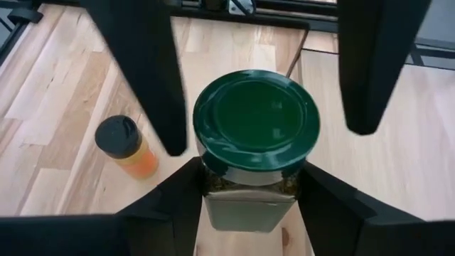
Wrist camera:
### If someone accidentally deleted half the image and the black lid located at (117, 134) survived, which half went, left or right?
[A] left [B] right
[B]

### Assuming identical actual sizes, which would cover more pixels: the black lid located at (117, 134) or the green-lidded spice jar located at (257, 116)?
[A] the black lid [B] the green-lidded spice jar
[B]

### Lowering the maximum range of a depth filter until one of the black lid located at (117, 134) or the green-lidded spice jar located at (257, 116) is dropped, which goes first?
[A] the green-lidded spice jar [B] the black lid
[B]

### To get the green-lidded spice jar located at (257, 116) sliding away from the black lid located at (117, 134), which side of it do I hit, right or left, camera view?
[A] right [B] left
[B]

